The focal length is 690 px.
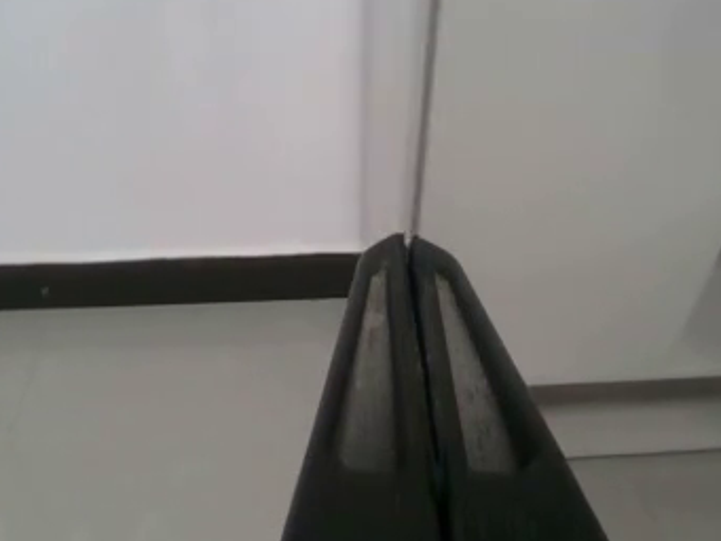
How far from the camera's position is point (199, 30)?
0.71 m

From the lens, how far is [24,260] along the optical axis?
86.4cm

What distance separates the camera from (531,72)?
0.47m

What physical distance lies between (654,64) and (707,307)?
1.303 feet

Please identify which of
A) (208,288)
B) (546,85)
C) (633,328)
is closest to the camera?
(546,85)

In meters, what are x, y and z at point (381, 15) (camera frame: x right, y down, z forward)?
(0.017, -0.217, 0.592)

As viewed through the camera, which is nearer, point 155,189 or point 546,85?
point 546,85

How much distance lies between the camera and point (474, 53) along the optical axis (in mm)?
454

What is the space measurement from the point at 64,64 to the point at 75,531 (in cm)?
49.4

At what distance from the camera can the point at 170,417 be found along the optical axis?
31.88 inches

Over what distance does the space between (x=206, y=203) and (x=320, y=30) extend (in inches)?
9.97

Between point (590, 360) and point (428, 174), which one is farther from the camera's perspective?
point (590, 360)

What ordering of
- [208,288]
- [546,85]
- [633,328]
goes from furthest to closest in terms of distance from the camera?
1. [208,288]
2. [633,328]
3. [546,85]

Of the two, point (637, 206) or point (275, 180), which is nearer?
point (637, 206)

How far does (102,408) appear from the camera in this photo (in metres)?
0.81

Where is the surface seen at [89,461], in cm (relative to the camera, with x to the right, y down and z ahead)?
(-30.8, 21.8, 76.5)

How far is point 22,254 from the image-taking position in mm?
857

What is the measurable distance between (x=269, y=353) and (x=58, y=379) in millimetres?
262

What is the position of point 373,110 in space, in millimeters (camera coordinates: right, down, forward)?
(12, -160, 697)

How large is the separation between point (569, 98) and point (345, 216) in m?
0.43

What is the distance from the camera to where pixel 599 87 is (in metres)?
0.48

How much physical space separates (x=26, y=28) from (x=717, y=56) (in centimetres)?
63.4

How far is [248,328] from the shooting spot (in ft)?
2.96
